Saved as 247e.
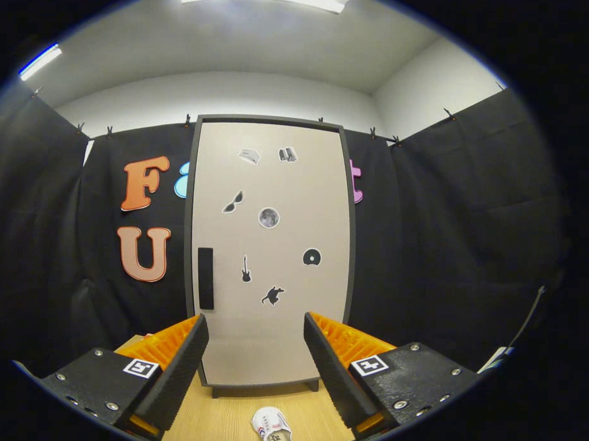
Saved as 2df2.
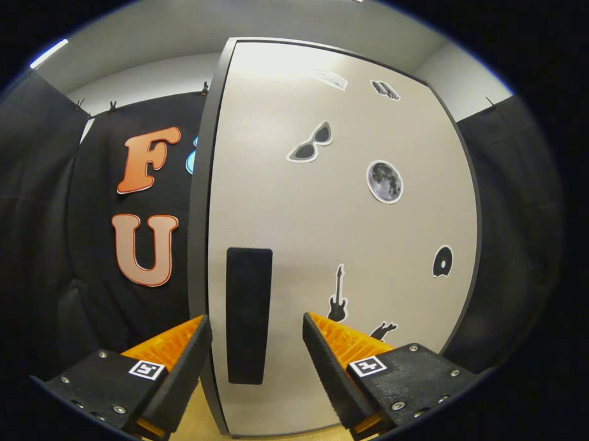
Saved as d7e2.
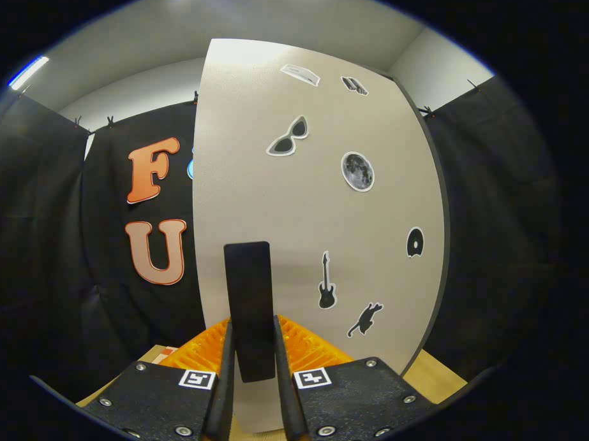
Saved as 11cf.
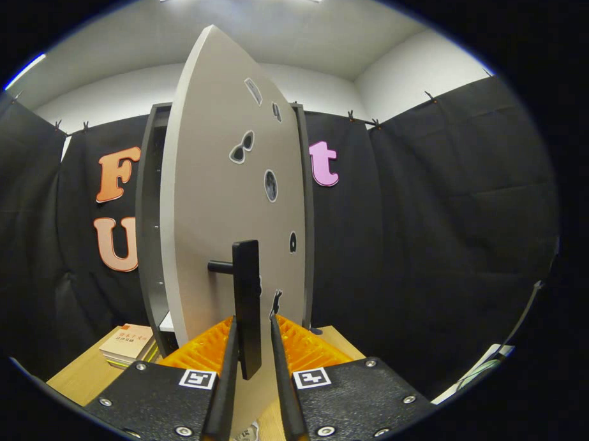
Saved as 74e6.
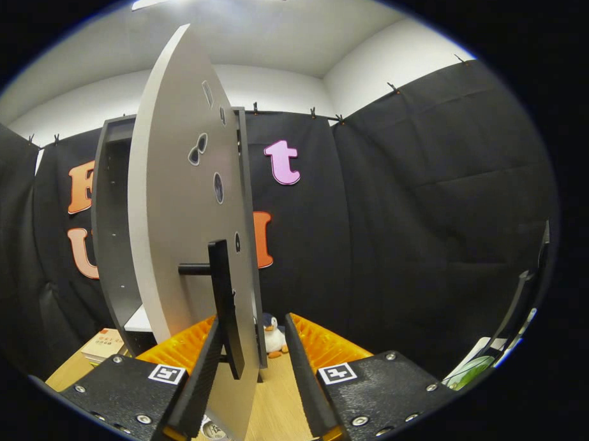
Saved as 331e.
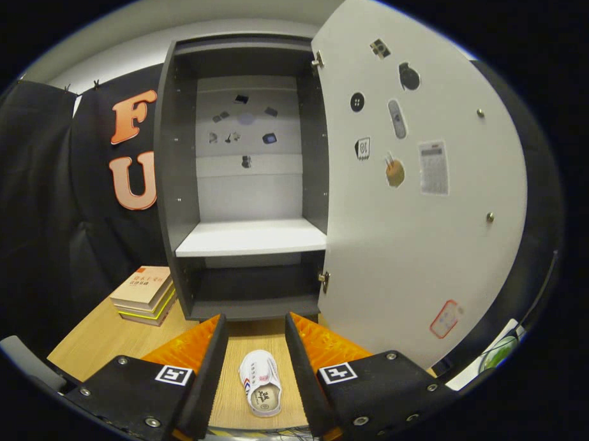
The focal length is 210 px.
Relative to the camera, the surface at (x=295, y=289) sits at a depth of 53.7 cm.
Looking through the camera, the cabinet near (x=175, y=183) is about 40.1 cm away.
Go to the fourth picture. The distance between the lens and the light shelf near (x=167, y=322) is 36.4 cm.
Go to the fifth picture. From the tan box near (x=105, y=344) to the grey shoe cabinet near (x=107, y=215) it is 56.5 cm.
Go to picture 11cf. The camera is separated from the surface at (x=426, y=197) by 89.5 cm.
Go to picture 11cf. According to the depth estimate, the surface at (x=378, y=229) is 108.7 cm from the camera.
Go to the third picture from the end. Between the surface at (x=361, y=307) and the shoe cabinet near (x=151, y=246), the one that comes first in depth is the shoe cabinet near (x=151, y=246).
